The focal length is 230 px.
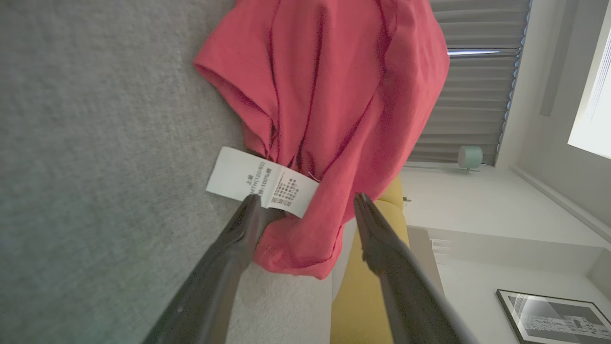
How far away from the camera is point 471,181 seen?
9.176 ft

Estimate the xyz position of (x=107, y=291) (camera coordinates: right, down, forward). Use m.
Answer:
(-0.070, 0.038, 0.079)

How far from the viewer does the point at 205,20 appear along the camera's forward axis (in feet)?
0.318

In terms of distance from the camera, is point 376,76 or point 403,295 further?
point 376,76

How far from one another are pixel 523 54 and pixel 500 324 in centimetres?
308.0

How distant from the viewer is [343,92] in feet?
0.401

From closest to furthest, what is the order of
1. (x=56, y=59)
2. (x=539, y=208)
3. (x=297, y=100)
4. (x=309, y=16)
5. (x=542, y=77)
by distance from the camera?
(x=56, y=59), (x=309, y=16), (x=297, y=100), (x=539, y=208), (x=542, y=77)

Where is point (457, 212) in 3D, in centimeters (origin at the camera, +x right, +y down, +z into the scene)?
(139.2, 27.3, 211.7)

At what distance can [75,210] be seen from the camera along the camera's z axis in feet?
0.227

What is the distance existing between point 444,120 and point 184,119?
12.488ft

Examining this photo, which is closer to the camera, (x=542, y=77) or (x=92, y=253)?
(x=92, y=253)

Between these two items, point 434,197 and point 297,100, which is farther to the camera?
point 434,197

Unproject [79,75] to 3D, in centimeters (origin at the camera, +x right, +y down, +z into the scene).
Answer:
(-6.9, -3.3, 6.7)

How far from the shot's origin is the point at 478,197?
2.402 metres

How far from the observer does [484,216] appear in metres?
2.042

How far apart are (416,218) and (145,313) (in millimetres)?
2233

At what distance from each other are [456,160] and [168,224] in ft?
13.190

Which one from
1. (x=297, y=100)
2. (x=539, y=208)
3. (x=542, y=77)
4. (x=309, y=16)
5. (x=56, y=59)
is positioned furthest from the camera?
(x=542, y=77)

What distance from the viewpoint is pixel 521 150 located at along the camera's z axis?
3033 millimetres

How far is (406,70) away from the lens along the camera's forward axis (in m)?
0.113

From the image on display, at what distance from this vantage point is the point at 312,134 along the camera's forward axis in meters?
0.127

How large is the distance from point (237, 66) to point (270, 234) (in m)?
0.098

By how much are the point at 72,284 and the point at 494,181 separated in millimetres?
3564
